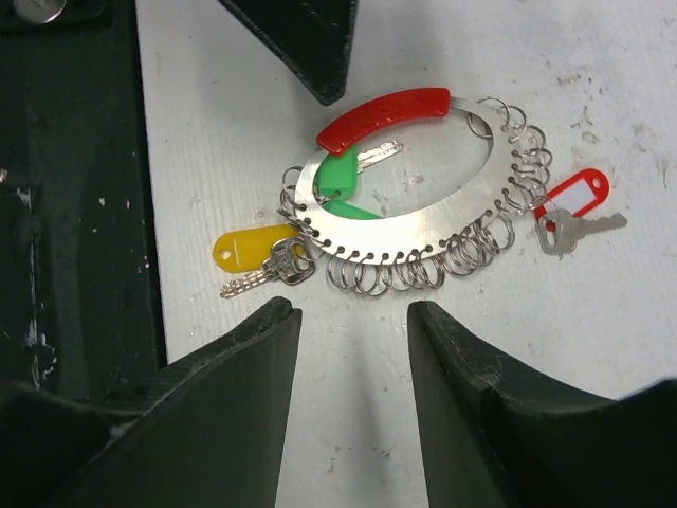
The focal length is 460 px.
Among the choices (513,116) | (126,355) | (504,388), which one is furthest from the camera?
(513,116)

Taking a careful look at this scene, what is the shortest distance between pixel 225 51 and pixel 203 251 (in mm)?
123

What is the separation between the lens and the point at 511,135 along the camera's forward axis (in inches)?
10.30

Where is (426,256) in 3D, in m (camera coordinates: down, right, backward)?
(0.001, 0.049, -0.253)

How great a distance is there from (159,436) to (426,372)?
0.238 feet

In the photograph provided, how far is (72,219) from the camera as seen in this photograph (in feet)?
0.856

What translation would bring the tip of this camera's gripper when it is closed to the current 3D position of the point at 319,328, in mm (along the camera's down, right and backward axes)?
(22, -14, -100)

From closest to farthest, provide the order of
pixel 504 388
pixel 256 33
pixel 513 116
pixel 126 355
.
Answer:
pixel 504 388, pixel 256 33, pixel 126 355, pixel 513 116

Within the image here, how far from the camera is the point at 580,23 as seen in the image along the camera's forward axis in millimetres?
281

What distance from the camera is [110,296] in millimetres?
254

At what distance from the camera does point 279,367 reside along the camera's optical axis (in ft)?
0.398

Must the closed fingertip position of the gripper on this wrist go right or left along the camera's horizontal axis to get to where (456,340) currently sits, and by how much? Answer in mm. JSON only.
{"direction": "right", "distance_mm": 22}

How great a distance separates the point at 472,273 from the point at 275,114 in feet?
0.479

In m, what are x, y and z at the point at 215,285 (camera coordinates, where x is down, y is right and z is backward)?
(0.017, -0.067, -0.254)

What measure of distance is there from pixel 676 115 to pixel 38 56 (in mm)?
386

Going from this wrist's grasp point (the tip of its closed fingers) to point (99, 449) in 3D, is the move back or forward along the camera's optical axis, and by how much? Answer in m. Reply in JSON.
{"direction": "back", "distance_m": 0.104}

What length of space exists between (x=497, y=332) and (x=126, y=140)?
0.777ft

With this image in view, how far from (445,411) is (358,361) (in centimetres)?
16.2

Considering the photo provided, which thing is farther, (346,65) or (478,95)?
(478,95)

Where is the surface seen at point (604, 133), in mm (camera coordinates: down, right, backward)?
(-72, 160, -267)

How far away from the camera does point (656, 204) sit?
0.849 feet

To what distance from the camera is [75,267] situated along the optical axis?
256mm

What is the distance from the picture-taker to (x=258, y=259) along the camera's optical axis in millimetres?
254

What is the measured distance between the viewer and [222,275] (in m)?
0.255

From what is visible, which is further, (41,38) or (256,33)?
(41,38)

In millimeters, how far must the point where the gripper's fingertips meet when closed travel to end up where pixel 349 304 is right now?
102

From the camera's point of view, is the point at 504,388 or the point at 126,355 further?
the point at 126,355
